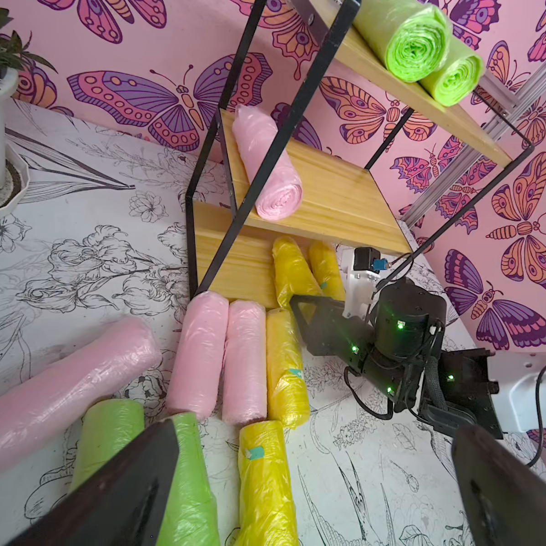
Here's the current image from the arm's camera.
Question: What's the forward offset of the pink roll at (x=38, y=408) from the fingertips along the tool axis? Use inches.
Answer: approx. 4.4 inches

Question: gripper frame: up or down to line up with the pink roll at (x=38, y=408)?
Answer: down

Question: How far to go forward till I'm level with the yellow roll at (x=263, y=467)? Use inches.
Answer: approx. 5.1 inches

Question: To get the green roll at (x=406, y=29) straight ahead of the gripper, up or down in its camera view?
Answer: up

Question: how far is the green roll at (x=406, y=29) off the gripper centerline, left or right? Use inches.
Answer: right by 2.7 inches

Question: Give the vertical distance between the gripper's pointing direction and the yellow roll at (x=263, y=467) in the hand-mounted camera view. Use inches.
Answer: down by 8.8 inches

